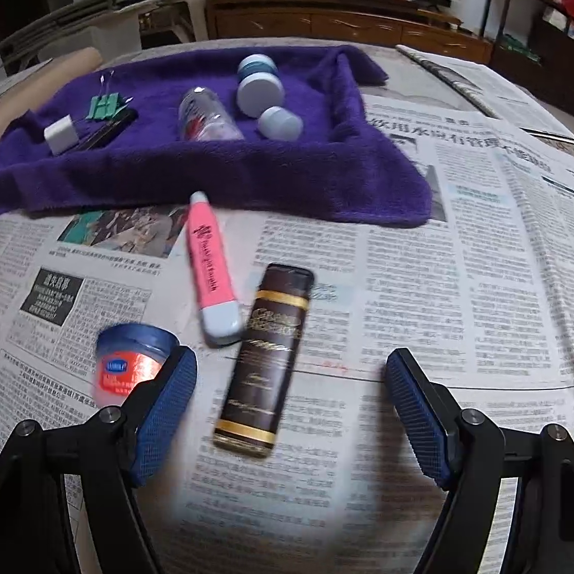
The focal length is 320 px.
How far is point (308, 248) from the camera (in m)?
0.157
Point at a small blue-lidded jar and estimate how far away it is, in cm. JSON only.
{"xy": [129, 360], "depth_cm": 10.2}
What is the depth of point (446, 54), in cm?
146.9
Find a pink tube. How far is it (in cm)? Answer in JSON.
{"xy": [209, 270], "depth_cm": 13.6}
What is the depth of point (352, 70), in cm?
27.2
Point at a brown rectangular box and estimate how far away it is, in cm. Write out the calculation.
Location: (266, 360)
Edge pixels: (238, 351), (294, 366)
Size in the image = √((294 − 238)² + (366 − 351)²) = 58 px
Actual size ≈ 2.2 cm
Depth = focal length × actual size ÷ size in the image = 320 × 2.2 ÷ 58 = 12.1 cm
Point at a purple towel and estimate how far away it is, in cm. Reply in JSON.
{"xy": [181, 176], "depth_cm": 16.1}
